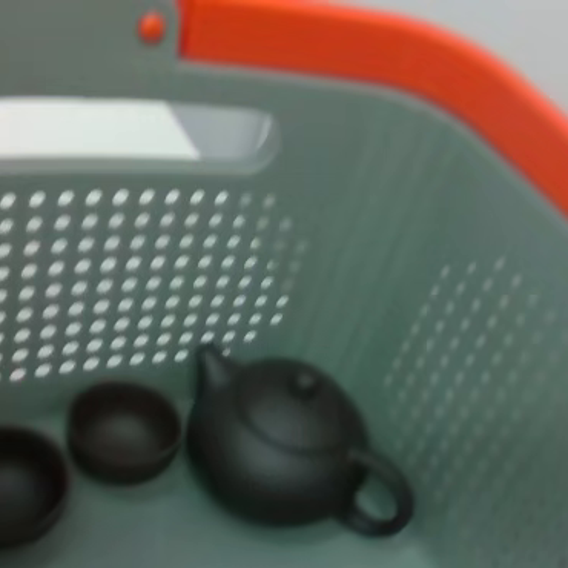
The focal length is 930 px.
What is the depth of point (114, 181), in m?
0.35
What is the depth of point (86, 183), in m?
0.34
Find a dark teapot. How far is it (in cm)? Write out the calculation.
Pixel: (278, 441)
Edge pixels: (189, 425), (390, 462)
Span in pixels = √((390 - 189)² + (462 - 425)²) = 204 px
Real span ≈ 9.3 cm
Distance from the camera = focal length · real span / span in pixels = 930 · 9.3 / 204 = 42.4 cm
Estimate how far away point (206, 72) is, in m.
0.33
